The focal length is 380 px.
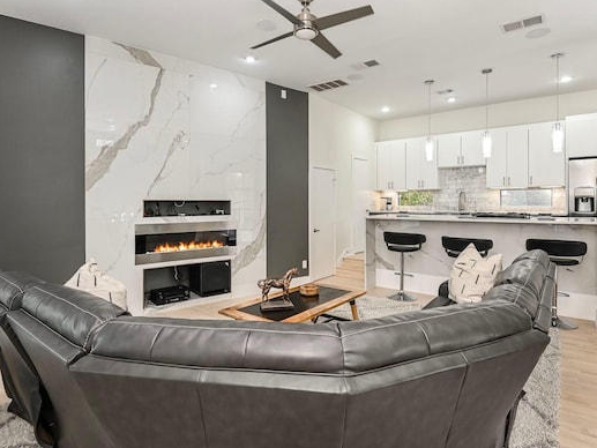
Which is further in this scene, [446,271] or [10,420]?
[446,271]

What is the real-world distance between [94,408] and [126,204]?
360 cm

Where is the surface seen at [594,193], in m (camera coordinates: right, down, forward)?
(4.42, -0.46, 5.59)

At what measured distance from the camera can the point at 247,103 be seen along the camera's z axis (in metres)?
5.60

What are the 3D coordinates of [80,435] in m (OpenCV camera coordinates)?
(-0.89, 0.87, 1.61)

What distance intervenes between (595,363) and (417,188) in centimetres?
489

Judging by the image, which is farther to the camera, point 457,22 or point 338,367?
point 457,22

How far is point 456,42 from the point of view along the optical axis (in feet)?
14.1

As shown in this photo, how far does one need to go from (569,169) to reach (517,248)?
2223 millimetres

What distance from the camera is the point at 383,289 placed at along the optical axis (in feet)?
18.9

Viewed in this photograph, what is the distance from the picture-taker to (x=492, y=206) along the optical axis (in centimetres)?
707

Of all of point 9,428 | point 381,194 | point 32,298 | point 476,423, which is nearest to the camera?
point 476,423

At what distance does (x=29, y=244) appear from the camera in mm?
3909

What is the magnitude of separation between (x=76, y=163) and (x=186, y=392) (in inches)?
151

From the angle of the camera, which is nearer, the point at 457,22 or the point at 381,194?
the point at 457,22

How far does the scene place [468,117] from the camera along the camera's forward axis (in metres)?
7.32

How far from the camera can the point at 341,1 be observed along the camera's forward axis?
3.47 meters

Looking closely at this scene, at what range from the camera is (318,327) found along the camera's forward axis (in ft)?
3.89

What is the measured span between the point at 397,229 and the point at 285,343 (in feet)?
15.7

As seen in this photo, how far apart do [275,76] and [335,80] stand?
0.91 meters

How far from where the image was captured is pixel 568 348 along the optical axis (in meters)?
3.41

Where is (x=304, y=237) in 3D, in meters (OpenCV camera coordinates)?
(0.10, 0.22, 6.46)

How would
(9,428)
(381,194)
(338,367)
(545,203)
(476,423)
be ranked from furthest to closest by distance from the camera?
1. (381,194)
2. (545,203)
3. (9,428)
4. (476,423)
5. (338,367)
